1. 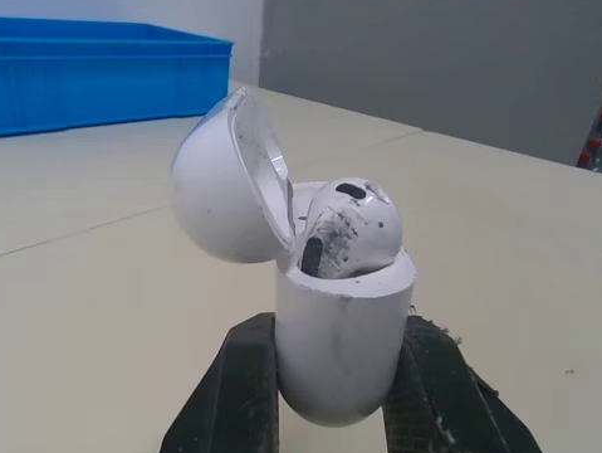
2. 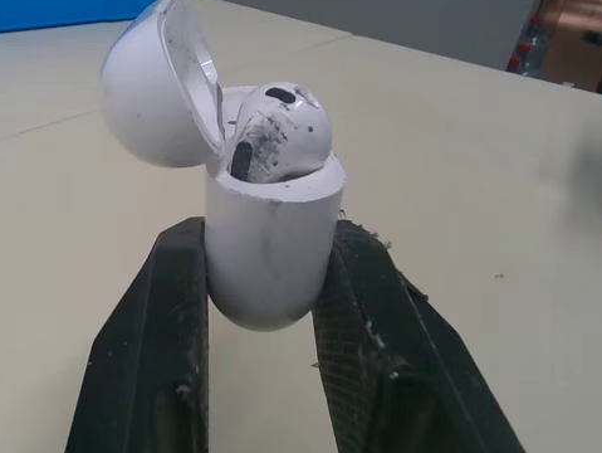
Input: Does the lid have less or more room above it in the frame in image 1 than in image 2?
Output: more
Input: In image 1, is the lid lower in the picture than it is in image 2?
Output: yes
